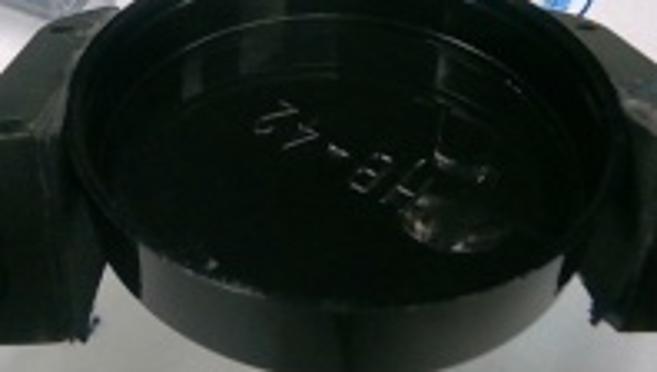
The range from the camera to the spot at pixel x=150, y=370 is 136 mm.
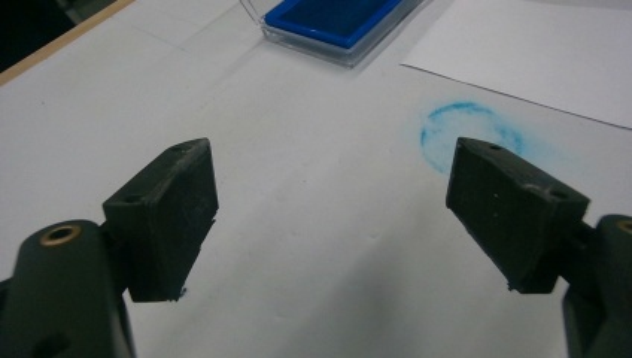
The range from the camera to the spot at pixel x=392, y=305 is 124 mm.
